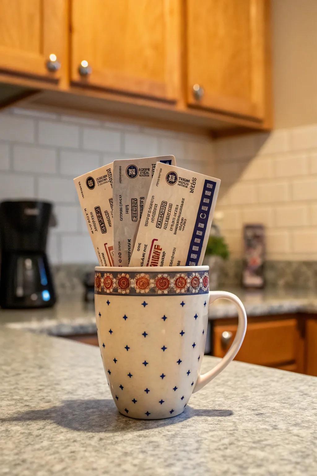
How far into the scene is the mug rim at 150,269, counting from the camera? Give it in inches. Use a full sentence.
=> The mug rim at 150,269 is at a depth of 24 in.
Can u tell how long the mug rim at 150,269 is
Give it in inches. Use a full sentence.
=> The true length of the mug rim at 150,269, not its pixel size, is 3 in.
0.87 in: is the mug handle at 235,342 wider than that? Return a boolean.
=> true
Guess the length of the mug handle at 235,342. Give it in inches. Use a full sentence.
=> Based on the photo, the length of the mug handle at 235,342 is estimated at 3 in.
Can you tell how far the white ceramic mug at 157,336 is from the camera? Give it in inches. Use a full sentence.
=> Looking through the camera, the white ceramic mug at 157,336 is about 24 in away.
